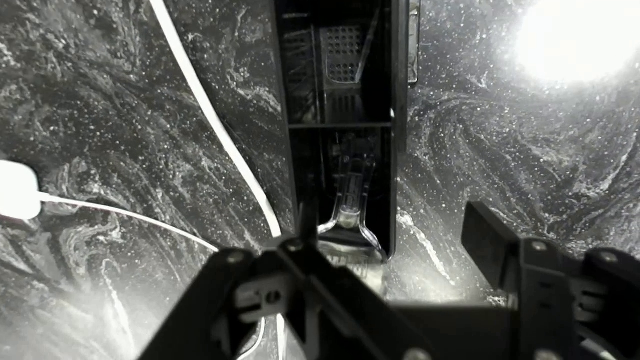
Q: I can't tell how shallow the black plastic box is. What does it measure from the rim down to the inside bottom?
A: 10 centimetres
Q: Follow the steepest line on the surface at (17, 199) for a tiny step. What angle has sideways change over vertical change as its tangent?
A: 89 deg
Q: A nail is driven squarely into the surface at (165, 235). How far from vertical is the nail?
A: 0 deg
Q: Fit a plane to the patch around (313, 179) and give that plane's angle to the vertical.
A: 5 deg
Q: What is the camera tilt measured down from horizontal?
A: 64 deg
